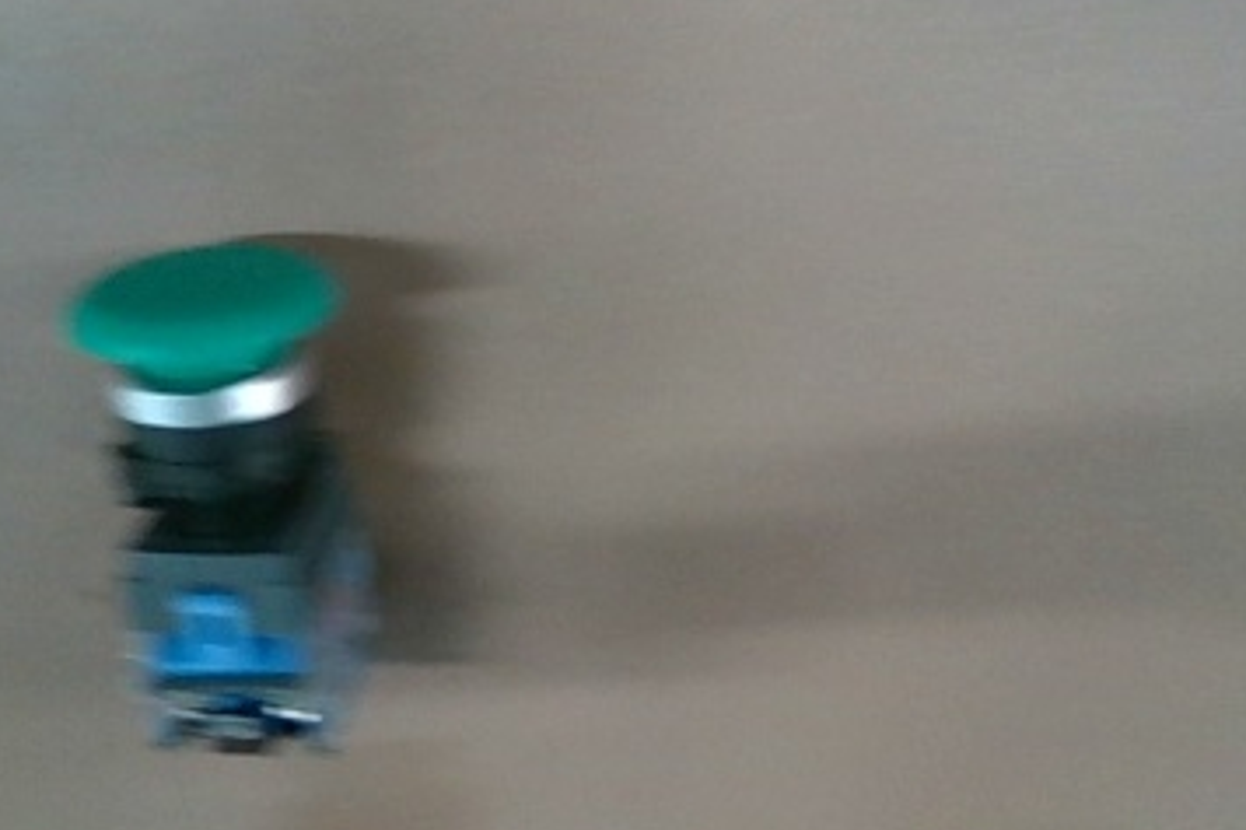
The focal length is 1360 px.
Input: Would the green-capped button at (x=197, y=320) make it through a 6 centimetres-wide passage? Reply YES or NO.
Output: YES
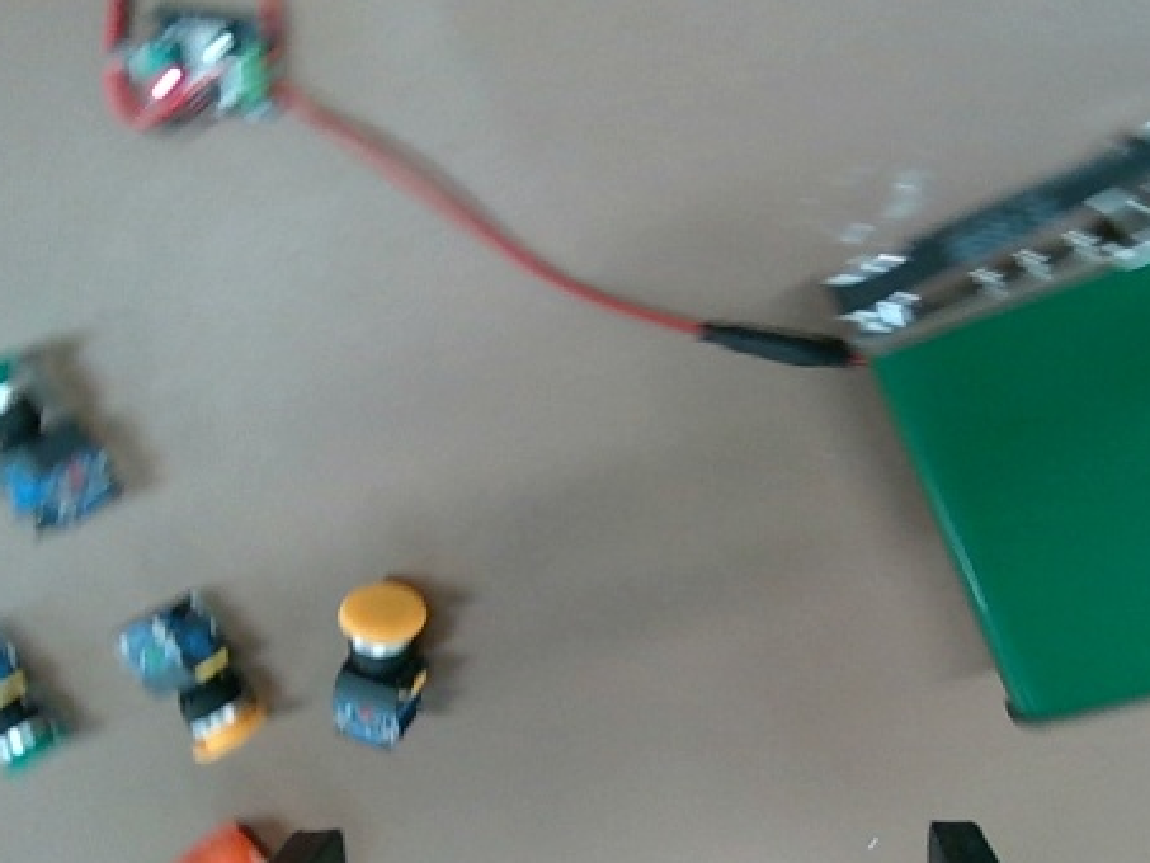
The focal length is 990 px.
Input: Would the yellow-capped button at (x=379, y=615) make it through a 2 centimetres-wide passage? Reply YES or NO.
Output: NO
